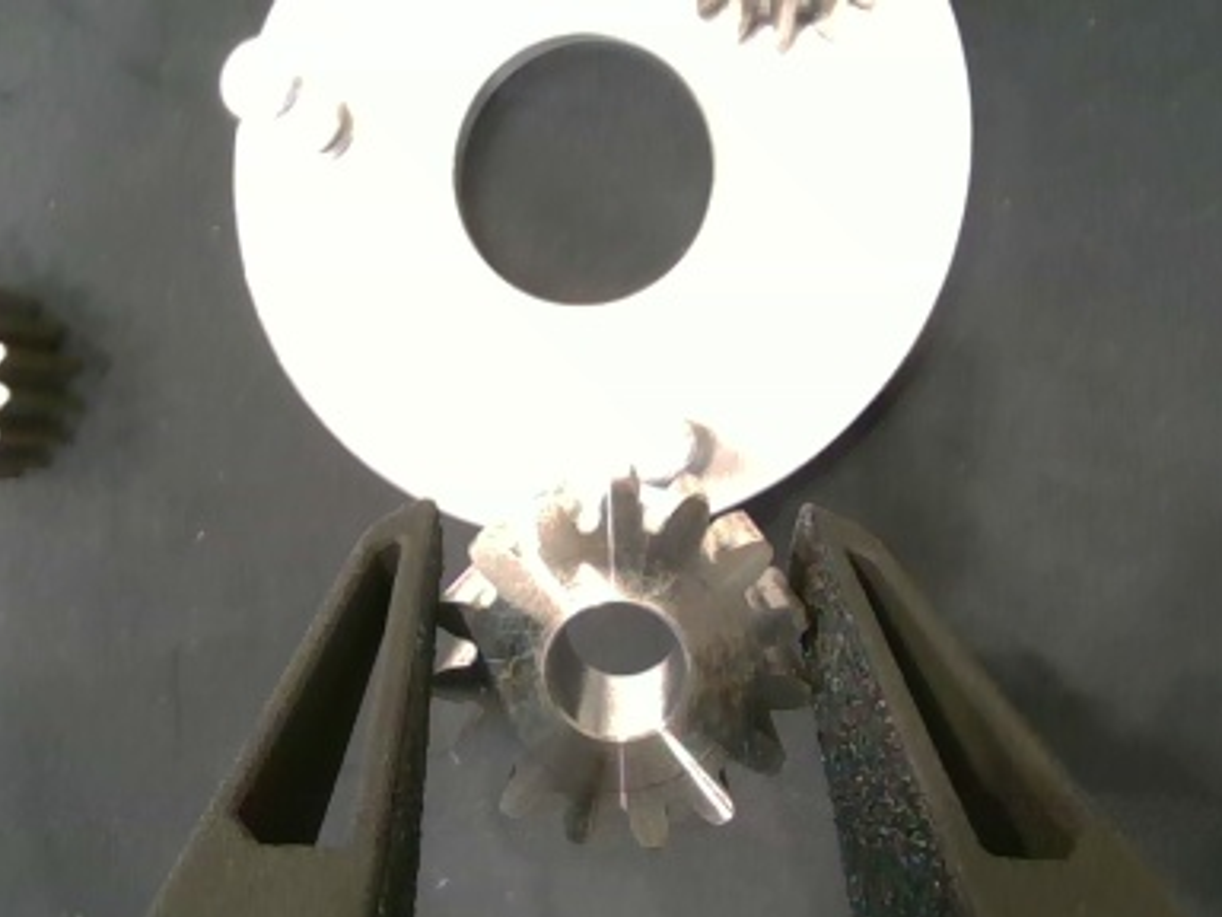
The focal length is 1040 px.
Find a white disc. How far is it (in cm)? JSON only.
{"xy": [498, 393], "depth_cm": 20.0}
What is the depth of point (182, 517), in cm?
22.2
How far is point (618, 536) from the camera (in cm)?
11.0
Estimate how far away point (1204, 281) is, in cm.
18.5
